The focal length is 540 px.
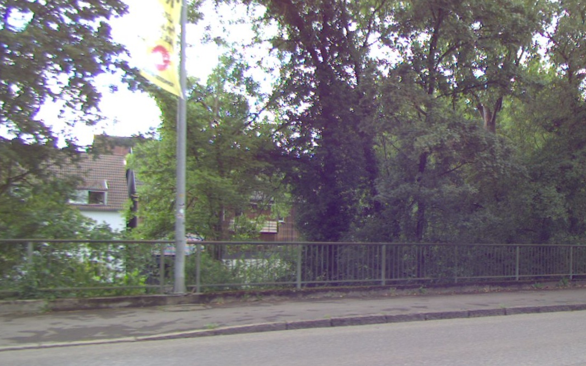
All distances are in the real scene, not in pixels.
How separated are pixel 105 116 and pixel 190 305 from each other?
18.5 ft

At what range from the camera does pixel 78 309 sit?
10.0 m

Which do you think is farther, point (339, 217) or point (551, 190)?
point (339, 217)

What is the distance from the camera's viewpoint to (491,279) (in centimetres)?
1366

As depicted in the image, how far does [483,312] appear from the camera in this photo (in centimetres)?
969

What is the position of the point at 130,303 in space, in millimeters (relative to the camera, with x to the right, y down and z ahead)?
(-2960, 2166, 10563)

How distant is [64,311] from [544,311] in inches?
343

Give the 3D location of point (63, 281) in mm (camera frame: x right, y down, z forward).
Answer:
(-4501, 1930, 11605)

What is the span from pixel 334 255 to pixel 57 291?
7.07 meters

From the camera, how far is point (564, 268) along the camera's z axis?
1527 centimetres

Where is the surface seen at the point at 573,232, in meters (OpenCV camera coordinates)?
(10.05, 1.66, 18.08)

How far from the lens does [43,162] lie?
11.8 meters

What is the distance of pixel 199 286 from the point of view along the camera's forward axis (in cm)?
1136

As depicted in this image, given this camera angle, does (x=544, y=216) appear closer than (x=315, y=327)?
No

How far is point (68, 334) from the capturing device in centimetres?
776

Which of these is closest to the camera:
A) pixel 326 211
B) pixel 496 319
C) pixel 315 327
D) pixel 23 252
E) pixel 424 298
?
pixel 315 327

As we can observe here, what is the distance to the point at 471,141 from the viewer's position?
13345 mm

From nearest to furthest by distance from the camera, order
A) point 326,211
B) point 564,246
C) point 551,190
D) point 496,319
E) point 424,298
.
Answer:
point 496,319 → point 424,298 → point 551,190 → point 564,246 → point 326,211

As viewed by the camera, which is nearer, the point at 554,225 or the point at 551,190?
the point at 551,190

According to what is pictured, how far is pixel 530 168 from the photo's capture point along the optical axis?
15.4 metres

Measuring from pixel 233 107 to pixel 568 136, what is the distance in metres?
10.5

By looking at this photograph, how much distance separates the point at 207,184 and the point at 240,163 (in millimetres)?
3555

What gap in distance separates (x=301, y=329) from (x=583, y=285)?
9.70 metres
